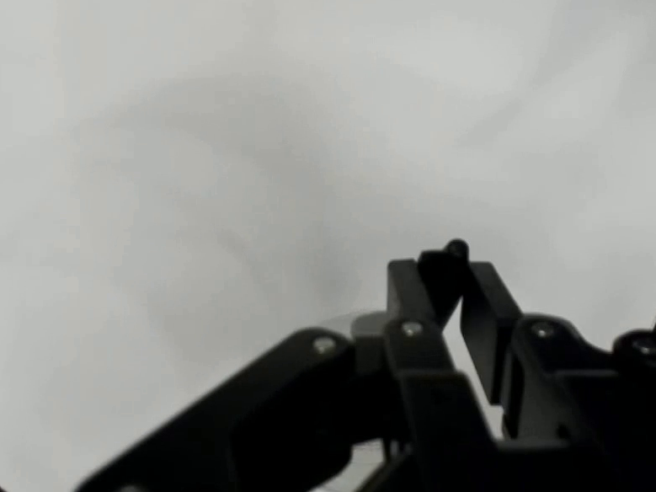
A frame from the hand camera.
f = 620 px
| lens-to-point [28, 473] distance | 45.7 centimeters. |
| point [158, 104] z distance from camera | 43.1 centimeters. |
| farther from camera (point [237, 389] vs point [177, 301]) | Point [177, 301]. |
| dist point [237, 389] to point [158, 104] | 36.1 centimeters. |
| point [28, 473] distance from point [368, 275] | 29.0 centimeters. |
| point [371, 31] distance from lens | 41.0 centimeters. |
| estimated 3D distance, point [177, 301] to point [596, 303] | 28.3 centimeters. |
